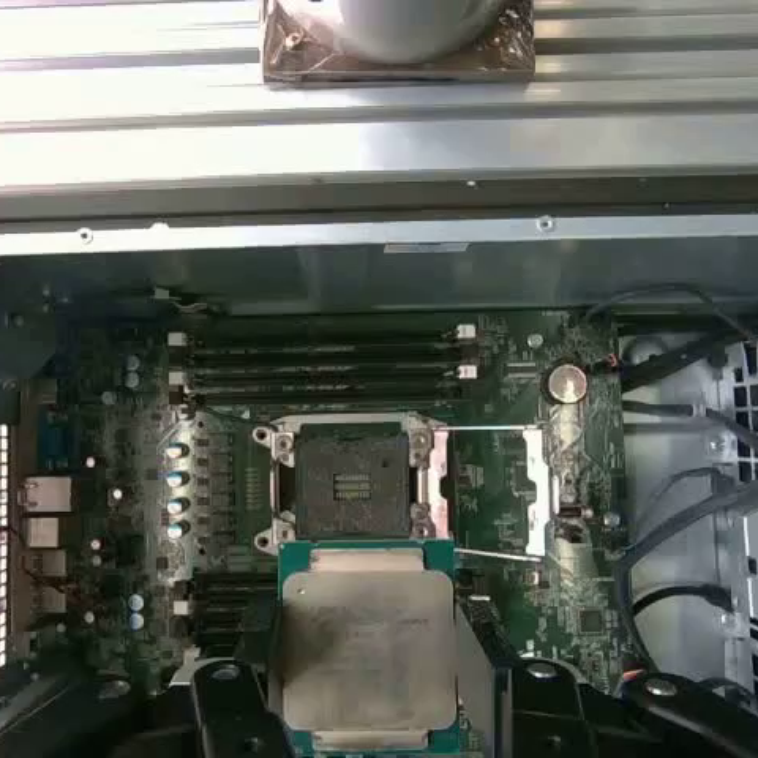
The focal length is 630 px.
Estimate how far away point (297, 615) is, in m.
0.156
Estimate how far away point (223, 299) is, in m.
0.320
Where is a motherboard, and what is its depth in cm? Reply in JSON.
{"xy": [212, 441], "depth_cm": 32.8}
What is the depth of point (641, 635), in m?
0.332
